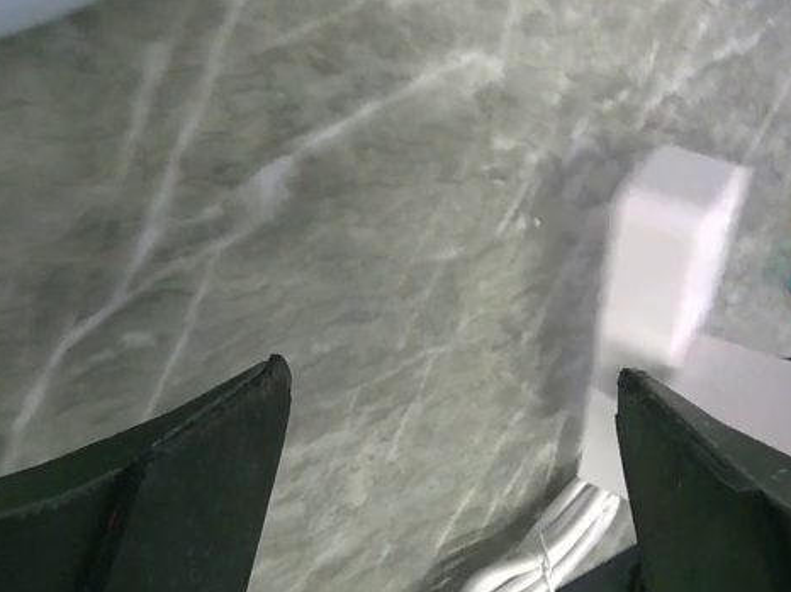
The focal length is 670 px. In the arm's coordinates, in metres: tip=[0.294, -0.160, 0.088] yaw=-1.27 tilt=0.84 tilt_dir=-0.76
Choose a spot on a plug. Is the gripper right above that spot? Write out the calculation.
Plug: pixel (676, 246)
Spot straight below the gripper: (275, 265)
Offset right in the picture ≈ 0.101 m
Offset up in the picture ≈ -0.001 m
Picture right, in the arm's axes = (cos(yaw), sin(yaw)) = (cos(-1.27), sin(-1.27)) = (0.296, -0.955)
Picture up, in the arm's axes = (-sin(yaw), cos(yaw)) = (0.955, 0.296)
Move = offset right * picture right + offset up * picture up = 0.101 * (0.296, -0.955) + (-0.001) * (0.955, 0.296) = (0.029, -0.097) m
New position = tip + move = (0.294, -0.160) + (0.029, -0.097) = (0.323, -0.257) m
Length of the move = sqrt(0.029^2 + (-0.097)^2) = 0.101 m
Lined up (within 0.02 m)? 0.101 >= 0.02, so no
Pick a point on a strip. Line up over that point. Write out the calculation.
Strip: pixel (752, 390)
Spot straight below the gripper: (275, 265)
Offset right in the picture ≈ 0.120 m
Offset up in the picture ≈ -0.053 m
Picture right, in the arm's axes = (cos(yaw), sin(yaw)) = (cos(-1.27), sin(-1.27)) = (0.296, -0.955)
Picture up, in the arm's axes = (-sin(yaw), cos(yaw)) = (0.955, 0.296)
Move = offset right * picture right + offset up * picture up = 0.120 * (0.296, -0.955) + (-0.053) * (0.955, 0.296) = (-0.015, -0.130) m
New position = tip + move = (0.294, -0.160) + (-0.015, -0.130) = (0.279, -0.290) m
Length of the move = sqrt((-0.015)^2 + (-0.130)^2) = 0.131 m
Already lined up (within 0.02 m)? 0.131 >= 0.02, so no
